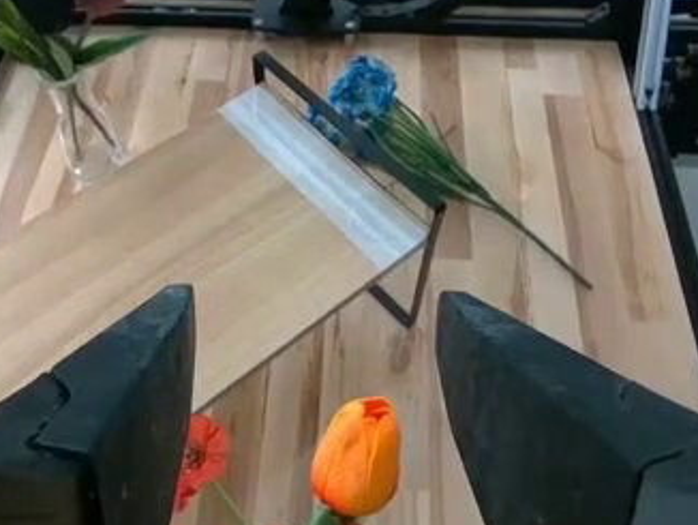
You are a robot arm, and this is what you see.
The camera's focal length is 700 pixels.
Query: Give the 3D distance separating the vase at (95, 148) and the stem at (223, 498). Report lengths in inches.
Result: About 15.1 in.
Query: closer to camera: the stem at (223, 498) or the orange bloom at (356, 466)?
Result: The orange bloom is the nearer one.
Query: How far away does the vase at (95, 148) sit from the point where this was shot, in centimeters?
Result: That's 74.2 cm.
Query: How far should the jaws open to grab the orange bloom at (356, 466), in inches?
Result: I'd put it at 1.2 in.
